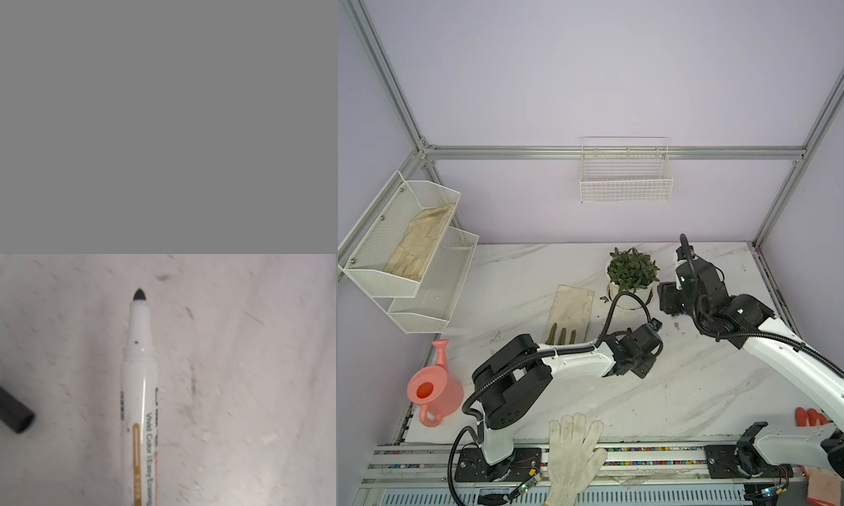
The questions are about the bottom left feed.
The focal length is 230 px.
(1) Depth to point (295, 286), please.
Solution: Approx. 15.6 cm
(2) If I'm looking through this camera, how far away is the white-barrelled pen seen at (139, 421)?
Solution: Approx. 7.5 cm
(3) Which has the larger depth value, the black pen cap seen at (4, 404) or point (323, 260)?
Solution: Point (323, 260)
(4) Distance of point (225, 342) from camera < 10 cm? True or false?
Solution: False
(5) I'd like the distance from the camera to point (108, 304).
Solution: Approx. 14.0 cm
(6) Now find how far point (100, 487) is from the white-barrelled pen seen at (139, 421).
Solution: Approx. 6.8 cm
